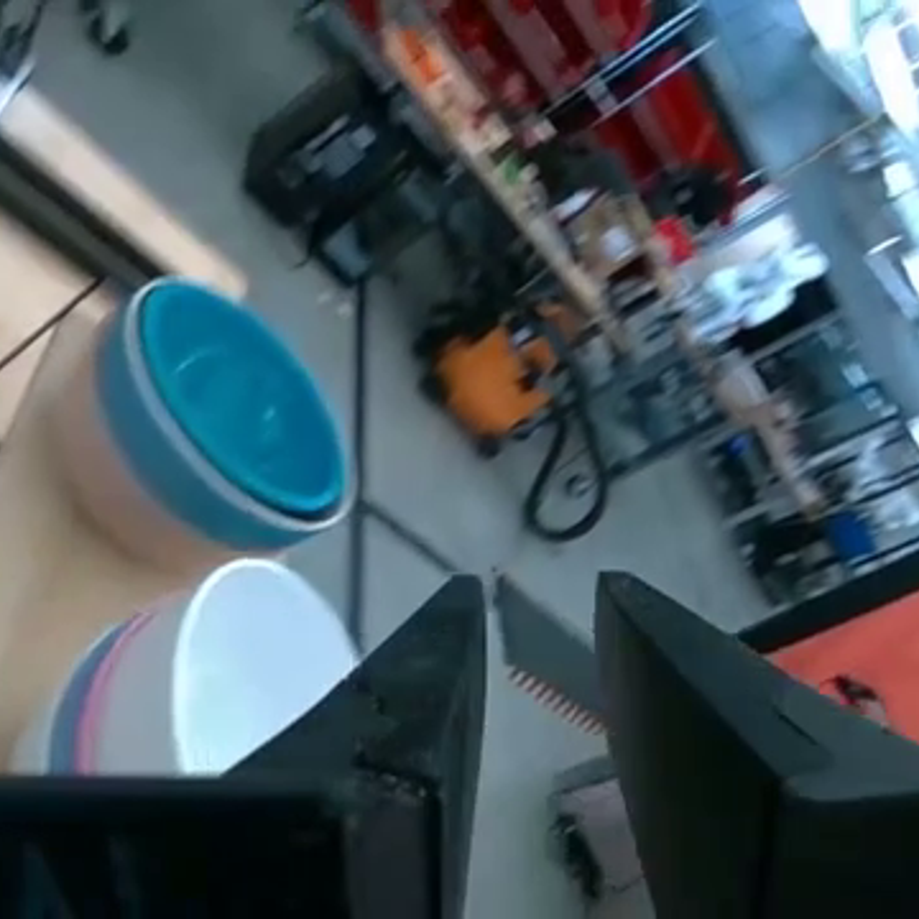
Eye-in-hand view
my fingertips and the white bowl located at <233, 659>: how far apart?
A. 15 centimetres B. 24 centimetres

B

